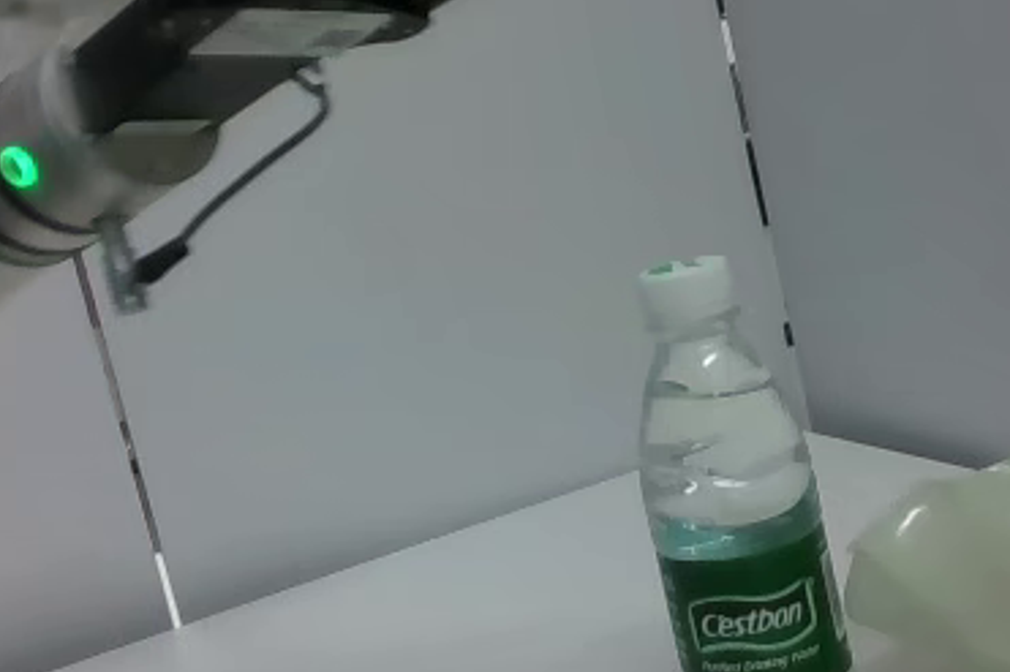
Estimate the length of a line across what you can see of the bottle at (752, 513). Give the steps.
Real size ≈ 5.6 cm
Edges: (654, 535), (816, 500)
Size in the image = √((816 − 654)² + (535 − 500)²) = 166 px
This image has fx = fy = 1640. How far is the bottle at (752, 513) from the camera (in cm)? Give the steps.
Distance = focal length × real size / size in the image = 1640 × 5.6 / 166 = 55.3 cm
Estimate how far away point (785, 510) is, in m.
0.55
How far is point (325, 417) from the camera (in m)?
0.94
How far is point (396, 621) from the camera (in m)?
0.83
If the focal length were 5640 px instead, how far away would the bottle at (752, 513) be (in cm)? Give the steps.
Distance = focal length × real size / size in the image = 5640 × 5.6 / 166 = 190.3 cm
